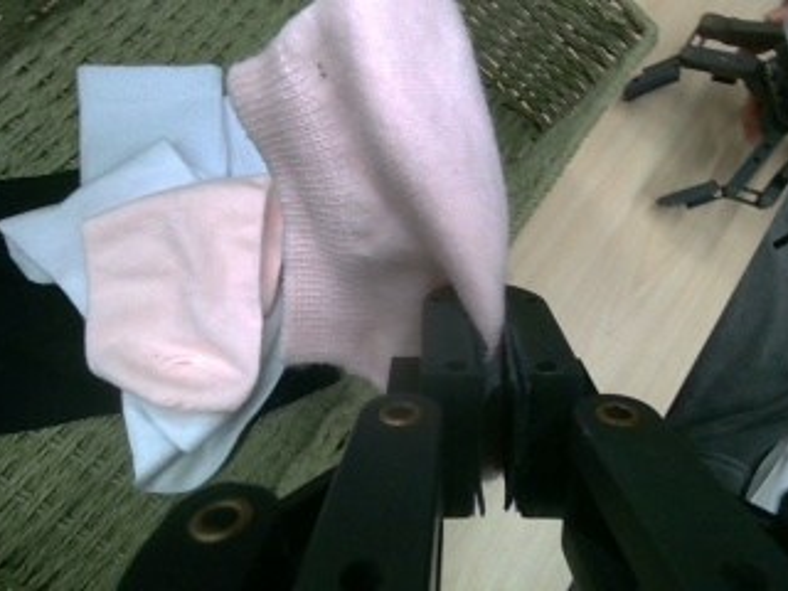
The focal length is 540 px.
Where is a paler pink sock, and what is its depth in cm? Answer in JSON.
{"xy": [358, 99], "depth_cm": 9.0}
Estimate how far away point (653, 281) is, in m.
0.383
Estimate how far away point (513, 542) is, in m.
0.327
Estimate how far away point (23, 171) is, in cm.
26.3
